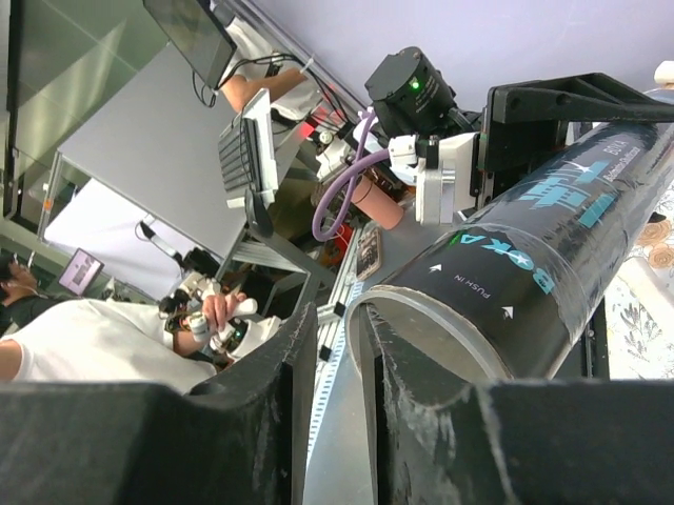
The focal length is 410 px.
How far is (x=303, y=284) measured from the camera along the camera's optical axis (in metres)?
2.772

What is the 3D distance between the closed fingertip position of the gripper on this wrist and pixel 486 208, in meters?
0.098

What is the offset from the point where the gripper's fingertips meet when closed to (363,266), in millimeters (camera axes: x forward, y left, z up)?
(801, -54, -3)

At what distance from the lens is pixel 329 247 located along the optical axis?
9.626 ft

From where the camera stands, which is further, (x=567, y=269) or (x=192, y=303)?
(x=192, y=303)

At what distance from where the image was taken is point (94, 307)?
1.124 m

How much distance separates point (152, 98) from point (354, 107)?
1863 millimetres

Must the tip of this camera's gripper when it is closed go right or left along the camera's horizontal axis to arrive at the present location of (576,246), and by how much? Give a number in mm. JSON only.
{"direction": "right", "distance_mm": 99}

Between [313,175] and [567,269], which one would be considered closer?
[567,269]

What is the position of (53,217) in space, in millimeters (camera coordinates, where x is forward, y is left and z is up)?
(2891, 2041, 282)

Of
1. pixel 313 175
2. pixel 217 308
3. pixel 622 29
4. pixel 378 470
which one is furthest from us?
pixel 313 175

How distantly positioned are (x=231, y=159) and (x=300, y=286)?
75.64 inches

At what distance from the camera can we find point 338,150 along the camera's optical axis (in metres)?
1.467

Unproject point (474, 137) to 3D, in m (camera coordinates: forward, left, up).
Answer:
(0.306, -0.099, 0.089)

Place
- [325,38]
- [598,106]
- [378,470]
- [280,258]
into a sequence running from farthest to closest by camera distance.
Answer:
[280,258], [325,38], [598,106], [378,470]

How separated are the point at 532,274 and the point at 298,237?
326.9 centimetres

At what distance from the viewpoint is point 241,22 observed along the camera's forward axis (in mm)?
752

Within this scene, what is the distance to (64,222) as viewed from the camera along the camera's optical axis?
2.921m

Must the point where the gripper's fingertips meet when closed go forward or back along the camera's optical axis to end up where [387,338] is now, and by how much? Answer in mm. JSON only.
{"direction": "back", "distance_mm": 45}

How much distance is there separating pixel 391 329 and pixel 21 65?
409.4 cm

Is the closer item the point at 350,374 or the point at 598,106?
the point at 598,106

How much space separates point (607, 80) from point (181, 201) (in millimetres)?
2178

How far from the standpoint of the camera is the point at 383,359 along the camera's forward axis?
90 millimetres

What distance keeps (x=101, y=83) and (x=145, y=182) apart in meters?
1.496

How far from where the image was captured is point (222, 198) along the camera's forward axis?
91.90 inches

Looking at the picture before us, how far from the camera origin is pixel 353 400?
0.727 m

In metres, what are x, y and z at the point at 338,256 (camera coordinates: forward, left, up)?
(2.863, 0.018, 0.005)
